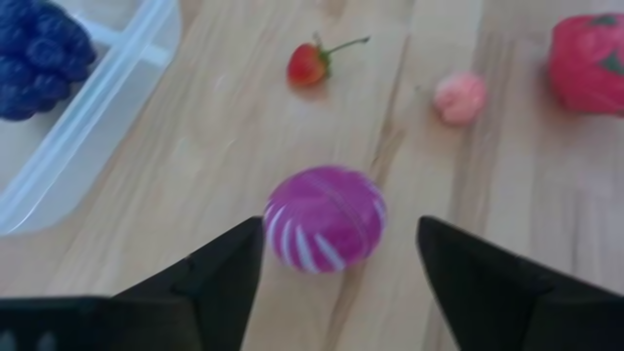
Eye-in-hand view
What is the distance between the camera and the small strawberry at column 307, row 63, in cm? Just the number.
18.6

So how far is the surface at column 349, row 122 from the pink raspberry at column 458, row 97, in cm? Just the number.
6.3

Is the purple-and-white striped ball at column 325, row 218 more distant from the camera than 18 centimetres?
No.

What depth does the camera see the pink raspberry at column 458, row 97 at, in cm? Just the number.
17.7

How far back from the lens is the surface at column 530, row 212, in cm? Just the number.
17.8

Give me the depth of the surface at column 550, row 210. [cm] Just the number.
17.8

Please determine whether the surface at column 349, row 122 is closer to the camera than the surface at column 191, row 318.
No.

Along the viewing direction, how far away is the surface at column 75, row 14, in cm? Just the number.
21.0

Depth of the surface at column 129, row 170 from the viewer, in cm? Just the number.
17.8

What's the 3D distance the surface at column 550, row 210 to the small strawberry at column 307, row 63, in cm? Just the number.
16.3

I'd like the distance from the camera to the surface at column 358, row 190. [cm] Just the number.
13.4

